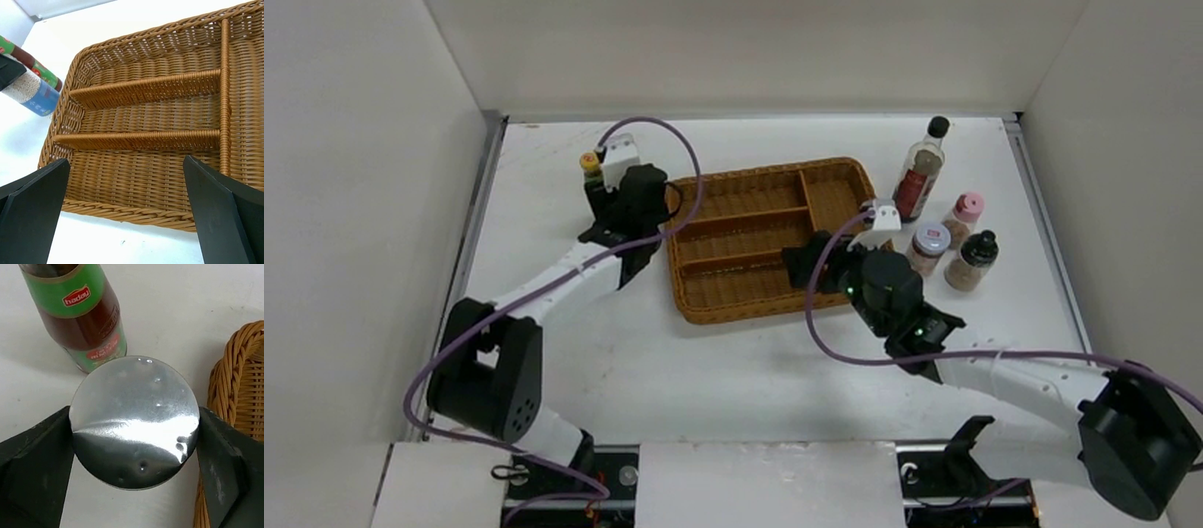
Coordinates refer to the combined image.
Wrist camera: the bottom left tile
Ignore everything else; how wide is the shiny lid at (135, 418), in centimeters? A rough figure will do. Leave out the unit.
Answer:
5
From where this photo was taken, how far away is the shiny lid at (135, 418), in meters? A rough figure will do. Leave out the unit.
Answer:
0.12
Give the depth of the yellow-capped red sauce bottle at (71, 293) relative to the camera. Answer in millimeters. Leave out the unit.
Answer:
145
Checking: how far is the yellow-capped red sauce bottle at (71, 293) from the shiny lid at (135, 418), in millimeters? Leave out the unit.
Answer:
71
